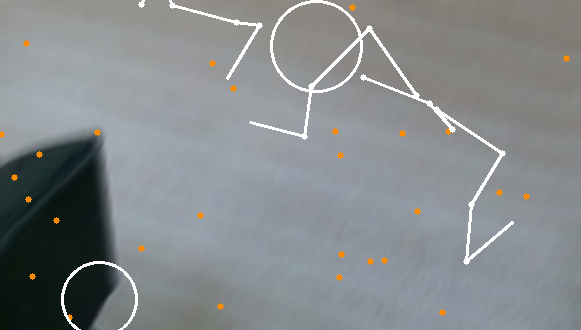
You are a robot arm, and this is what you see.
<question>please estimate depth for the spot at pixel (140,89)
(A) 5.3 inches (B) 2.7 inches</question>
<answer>(A)</answer>
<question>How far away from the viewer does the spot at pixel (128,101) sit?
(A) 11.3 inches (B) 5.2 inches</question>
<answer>(B)</answer>
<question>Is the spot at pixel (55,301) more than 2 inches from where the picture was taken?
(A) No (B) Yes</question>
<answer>(B)</answer>
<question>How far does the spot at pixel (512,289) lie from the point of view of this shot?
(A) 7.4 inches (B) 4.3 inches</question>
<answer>(B)</answer>
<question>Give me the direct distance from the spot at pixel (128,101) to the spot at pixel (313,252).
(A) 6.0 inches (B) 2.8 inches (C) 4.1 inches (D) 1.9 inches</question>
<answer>(D)</answer>
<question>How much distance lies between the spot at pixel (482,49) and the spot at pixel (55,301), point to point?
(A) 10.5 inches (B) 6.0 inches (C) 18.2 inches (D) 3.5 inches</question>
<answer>(D)</answer>
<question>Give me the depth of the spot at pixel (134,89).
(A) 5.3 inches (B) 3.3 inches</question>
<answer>(A)</answer>
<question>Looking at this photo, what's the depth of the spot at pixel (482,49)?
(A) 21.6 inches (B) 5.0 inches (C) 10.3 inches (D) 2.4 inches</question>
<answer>(B)</answer>
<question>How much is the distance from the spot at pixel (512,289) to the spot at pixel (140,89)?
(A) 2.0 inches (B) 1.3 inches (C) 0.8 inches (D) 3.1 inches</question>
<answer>(D)</answer>
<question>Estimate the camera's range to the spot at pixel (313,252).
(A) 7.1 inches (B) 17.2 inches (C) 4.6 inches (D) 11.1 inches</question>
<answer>(C)</answer>
